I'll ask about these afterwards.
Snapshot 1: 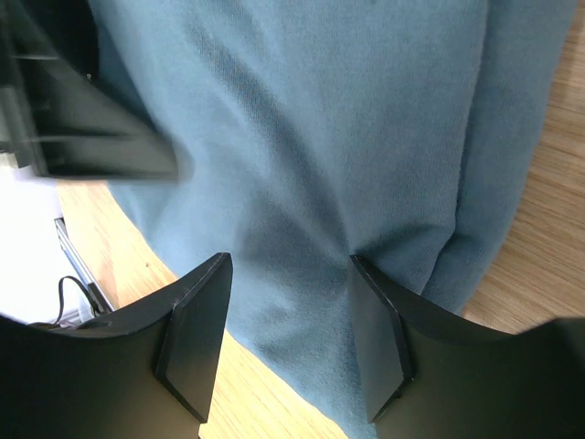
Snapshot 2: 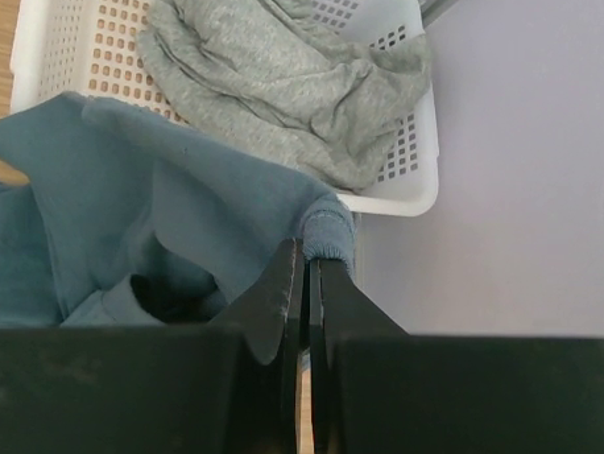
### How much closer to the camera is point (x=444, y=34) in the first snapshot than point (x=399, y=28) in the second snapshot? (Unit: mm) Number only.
429

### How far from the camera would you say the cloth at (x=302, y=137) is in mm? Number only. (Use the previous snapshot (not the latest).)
146

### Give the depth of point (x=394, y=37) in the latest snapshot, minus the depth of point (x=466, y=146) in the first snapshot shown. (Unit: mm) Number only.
420

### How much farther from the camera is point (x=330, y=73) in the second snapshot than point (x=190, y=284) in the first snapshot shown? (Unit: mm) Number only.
374

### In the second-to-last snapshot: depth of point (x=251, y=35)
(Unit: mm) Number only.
144

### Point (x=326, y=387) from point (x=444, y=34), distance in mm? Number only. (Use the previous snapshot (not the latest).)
139

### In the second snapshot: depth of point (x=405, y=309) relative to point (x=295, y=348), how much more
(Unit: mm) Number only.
431

